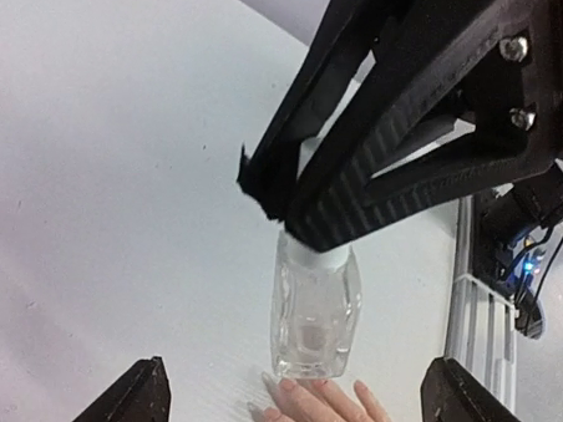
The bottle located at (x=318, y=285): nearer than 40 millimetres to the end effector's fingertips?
Yes.
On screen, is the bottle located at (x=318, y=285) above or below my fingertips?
Above.
